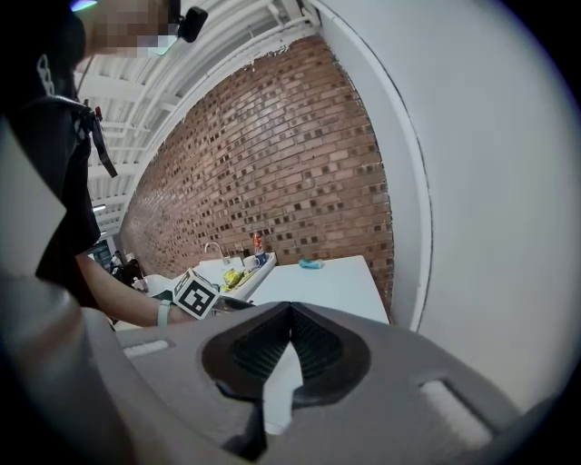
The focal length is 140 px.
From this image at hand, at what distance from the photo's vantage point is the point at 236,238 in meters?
1.156

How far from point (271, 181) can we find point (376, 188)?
0.675 meters

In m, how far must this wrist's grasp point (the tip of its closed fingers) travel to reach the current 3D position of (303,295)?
0.533

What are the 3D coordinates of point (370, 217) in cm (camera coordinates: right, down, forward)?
(49.0, -11.3, 78.1)

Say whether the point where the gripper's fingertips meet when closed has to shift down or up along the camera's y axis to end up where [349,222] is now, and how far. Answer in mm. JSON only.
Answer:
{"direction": "up", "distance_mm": 135}

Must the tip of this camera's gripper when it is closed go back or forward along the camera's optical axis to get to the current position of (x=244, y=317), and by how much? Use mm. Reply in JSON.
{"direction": "back", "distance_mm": 27}

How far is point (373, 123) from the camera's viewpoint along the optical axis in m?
0.581

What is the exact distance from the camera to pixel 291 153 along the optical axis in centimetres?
81.7

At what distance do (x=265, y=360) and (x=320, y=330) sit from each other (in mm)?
43

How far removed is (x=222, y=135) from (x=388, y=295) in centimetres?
182.3

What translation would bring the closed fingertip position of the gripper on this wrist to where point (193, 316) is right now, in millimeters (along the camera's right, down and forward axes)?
(-177, 99, 100)

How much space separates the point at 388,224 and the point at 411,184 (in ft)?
1.257

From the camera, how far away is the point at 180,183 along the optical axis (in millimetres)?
1224

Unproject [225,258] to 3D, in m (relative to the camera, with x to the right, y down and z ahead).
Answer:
(-0.607, 0.208, 1.194)

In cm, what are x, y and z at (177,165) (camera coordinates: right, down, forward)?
(-126.4, -77.8, 117.5)

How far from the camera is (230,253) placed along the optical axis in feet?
4.055

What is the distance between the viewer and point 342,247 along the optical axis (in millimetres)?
891

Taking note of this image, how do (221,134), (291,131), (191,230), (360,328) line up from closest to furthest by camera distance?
(360,328)
(291,131)
(221,134)
(191,230)

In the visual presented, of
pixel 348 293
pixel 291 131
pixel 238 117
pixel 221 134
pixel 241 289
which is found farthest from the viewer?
pixel 221 134

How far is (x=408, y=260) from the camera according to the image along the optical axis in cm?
57.2

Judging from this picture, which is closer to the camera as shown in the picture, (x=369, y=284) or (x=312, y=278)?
(x=369, y=284)

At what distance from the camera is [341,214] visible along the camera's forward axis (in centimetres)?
83.4

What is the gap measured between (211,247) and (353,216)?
1317 mm

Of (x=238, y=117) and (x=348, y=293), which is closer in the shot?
(x=348, y=293)

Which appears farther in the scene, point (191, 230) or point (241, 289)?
point (191, 230)

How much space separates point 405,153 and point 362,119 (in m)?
0.438

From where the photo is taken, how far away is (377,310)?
1.285ft
